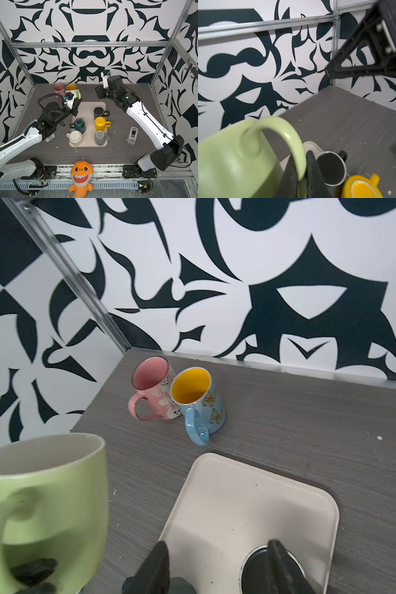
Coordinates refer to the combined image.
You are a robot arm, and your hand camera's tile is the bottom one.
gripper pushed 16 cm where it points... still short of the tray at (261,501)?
Yes.
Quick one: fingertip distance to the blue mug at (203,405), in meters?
About 0.357 m.
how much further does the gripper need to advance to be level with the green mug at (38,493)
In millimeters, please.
About 53 mm.
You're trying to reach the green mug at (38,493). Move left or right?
Left.
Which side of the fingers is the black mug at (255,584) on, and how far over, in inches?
1.9 in to the right.
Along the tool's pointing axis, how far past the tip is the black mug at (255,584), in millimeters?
About 107 mm.
